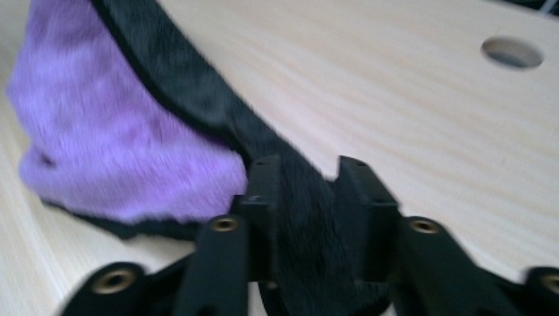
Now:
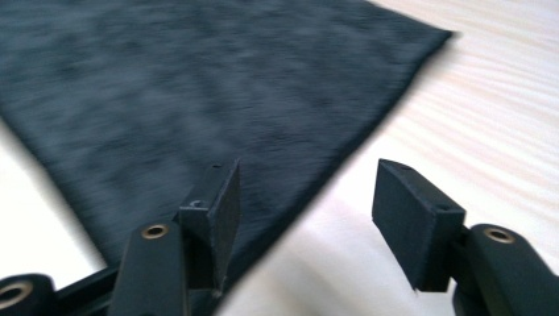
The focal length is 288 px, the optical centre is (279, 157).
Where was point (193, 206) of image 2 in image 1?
on the gripper
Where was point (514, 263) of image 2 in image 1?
on the gripper
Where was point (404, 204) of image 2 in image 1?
on the gripper
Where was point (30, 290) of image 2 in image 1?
on the gripper
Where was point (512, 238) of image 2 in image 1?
on the gripper
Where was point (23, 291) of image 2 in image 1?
on the gripper
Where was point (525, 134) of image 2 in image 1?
out of view
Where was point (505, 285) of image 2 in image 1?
on the gripper
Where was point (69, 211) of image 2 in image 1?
out of view
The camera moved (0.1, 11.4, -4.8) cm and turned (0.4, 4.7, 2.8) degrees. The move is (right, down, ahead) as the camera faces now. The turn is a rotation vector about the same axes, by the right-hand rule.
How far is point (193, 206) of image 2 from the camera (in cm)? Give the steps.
Match in image 1: it moves with the camera, so can't triangulate
Depth ≈ 6.8 cm
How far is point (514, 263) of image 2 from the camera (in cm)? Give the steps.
Match in image 1: it moves with the camera, so can't triangulate
Depth ≈ 5.6 cm
